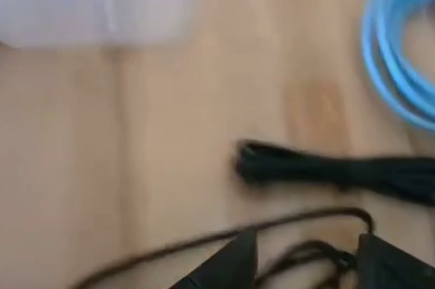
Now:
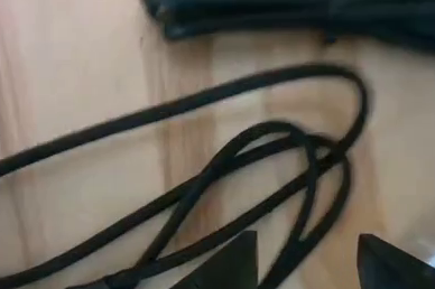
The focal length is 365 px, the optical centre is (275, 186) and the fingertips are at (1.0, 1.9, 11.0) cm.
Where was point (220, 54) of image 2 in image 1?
[275, 198]
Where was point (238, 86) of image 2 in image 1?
[287, 218]
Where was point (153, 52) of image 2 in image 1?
[232, 196]
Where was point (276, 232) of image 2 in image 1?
out of view
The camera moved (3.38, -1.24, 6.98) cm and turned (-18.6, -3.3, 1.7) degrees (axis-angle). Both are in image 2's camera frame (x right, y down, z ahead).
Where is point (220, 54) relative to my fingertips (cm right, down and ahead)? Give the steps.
Same point in image 1: (275, 198)
Lens distortion: small
Without the rotation = (275, 198) rotated by (18.6, 3.3, -1.7) degrees = (295, 76)
Shift in x = 295 - 220 = 75 px
Pixels from centre = 295 - 275 = 20 px
Depth = (focal length * move right - pixels from centre * move ahead) / shift = (365 * 3.38 - 20 * 6.98) / 75 = (1233.7 - 139.6) / 75 = 1094.1 / 75 = 14.6 cm
Right of the camera = (x - centre x) * depth / focal length = (220 - 275) * 14.6 / 365 = -2.2 cm
Down from the camera = (y - centre y) * depth / focal length = (54 - 186) * 14.6 / 365 = -5.3 cm
Offset = (right, down, depth) - fingertips = (-2.2, -5.3, 14.6) - (1.0, 1.9, 11.0) = (-3.2, -7.2, 3.6) cm
Is that point where the fingertips would close? no
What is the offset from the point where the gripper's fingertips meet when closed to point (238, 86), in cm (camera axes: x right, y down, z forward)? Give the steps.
Same point in image 1: (287, 218)
Lens distortion: small
Without the rotation = (287, 218) rotated by (18.6, 3.3, -1.7) degrees = (308, 97)
Shift in x = 308 - 238 = 70 px
Pixels from centre = 308 - 275 = 33 px
Depth = (focal length * move right - pixels from centre * move ahead) / shift = (365 * 3.38 - 33 * 6.98) / 70 = (1233.7 - 230.34) / 70 = 1003.36 / 70 = 14.3 cm
Right of the camera = (x - centre x) * depth / focal length = (238 - 275) * 14.3 / 365 = -1.4 cm
Down from the camera = (y - centre y) * depth / focal length = (86 - 186) * 14.3 / 365 = -3.9 cm
Offset = (right, down, depth) - fingertips = (-1.4, -3.9, 14.3) - (1.0, 1.9, 11.0) = (-2.4, -5.8, 3.3) cm
Is that point where the fingertips would close? no
